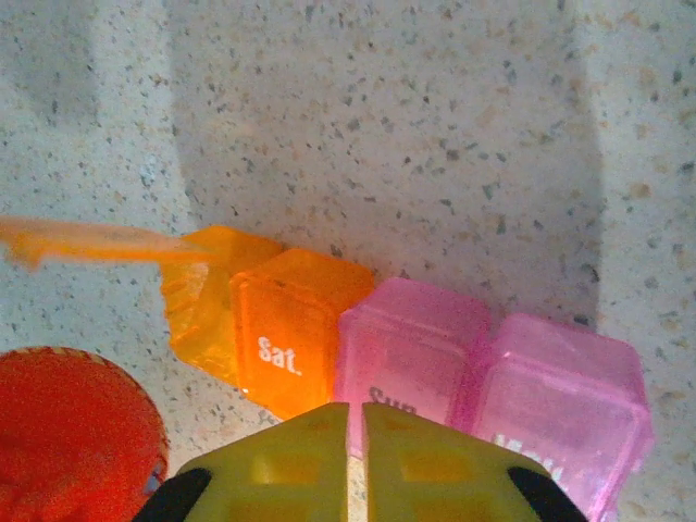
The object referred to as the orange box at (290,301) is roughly 4 cm long.
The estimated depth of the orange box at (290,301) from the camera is 10 cm.
